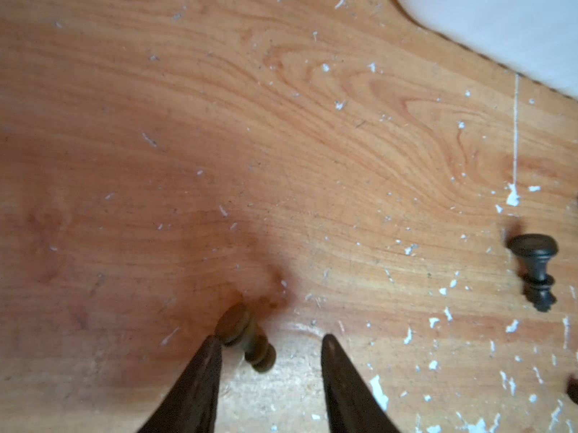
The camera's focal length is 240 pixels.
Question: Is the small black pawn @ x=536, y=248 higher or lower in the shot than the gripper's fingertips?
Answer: higher

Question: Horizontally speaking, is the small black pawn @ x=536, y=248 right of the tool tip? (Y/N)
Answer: Y

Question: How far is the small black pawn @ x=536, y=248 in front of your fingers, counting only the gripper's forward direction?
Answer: 5.1 cm

